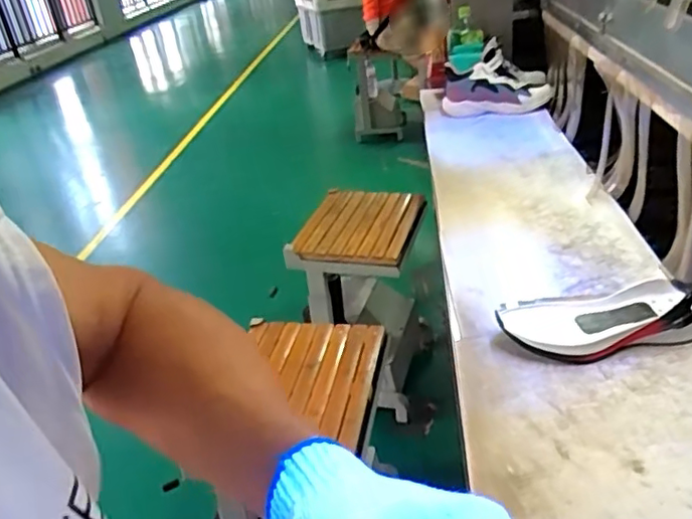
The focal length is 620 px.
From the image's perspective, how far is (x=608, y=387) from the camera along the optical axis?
2.174 feet

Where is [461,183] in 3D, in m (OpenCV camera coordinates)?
(0.229, -0.151, 1.217)

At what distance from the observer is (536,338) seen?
0.707 meters

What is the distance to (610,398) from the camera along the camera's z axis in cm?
64.9

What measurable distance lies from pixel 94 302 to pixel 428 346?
1631 millimetres

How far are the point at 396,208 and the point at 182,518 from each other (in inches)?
36.63

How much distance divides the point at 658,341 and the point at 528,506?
0.941 feet

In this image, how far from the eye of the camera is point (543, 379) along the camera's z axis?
0.685 meters

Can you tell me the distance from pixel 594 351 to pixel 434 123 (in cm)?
100.0

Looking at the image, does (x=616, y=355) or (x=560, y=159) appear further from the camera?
(x=560, y=159)

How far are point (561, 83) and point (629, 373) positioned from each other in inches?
39.39

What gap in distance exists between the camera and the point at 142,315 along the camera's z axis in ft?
1.323

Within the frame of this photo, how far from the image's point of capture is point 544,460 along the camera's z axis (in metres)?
0.589

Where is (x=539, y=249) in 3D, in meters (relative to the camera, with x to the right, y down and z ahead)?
(0.297, -0.015, 0.935)

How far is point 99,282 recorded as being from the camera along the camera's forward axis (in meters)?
0.411

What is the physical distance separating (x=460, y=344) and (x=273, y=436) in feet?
1.501

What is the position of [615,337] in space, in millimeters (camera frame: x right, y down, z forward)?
(308, 89, 693)

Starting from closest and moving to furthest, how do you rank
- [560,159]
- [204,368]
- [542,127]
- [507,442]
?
[204,368] → [507,442] → [560,159] → [542,127]

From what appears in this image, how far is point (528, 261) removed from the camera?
2.952ft

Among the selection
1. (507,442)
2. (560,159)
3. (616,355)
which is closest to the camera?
(507,442)

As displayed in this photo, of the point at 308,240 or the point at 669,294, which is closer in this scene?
the point at 669,294

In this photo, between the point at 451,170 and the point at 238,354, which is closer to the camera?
the point at 238,354

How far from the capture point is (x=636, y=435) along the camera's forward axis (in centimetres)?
59.8
